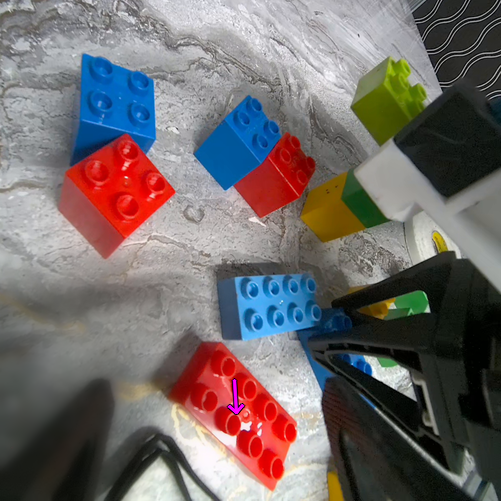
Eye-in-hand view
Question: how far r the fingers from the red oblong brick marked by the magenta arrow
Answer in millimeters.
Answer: 48

